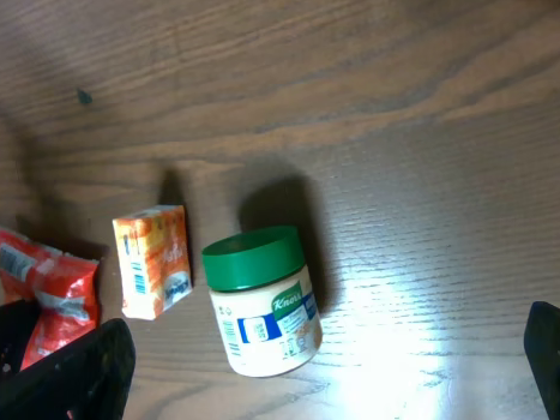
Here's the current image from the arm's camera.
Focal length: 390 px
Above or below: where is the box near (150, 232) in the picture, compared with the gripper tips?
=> above
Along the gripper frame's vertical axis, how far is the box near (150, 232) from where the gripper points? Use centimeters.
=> 6.2 centimeters down
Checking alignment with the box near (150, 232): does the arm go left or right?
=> left
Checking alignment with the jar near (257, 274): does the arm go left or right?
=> left
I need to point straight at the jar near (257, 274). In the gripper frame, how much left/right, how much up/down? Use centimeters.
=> 3.7 centimeters left; 6.3 centimeters down
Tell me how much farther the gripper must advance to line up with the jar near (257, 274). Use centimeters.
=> roughly 12.0 centimeters
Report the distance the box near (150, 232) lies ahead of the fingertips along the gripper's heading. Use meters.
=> roughly 0.169 meters
